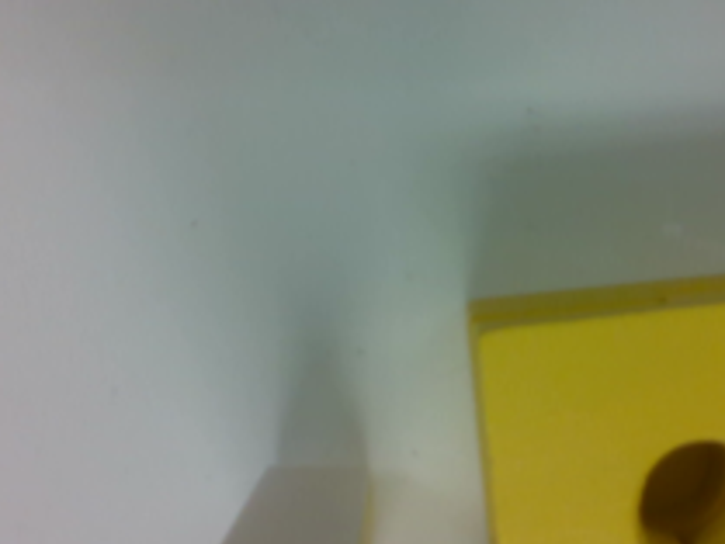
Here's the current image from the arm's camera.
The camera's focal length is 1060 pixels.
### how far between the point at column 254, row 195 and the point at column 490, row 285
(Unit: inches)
1.4

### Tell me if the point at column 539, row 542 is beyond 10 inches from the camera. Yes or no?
No

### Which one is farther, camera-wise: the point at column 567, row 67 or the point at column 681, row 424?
point at column 567, row 67

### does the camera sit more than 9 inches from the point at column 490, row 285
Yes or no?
No

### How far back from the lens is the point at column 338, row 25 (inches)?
5.9

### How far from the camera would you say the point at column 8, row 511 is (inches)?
6.2

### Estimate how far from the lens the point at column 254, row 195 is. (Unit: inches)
6.0

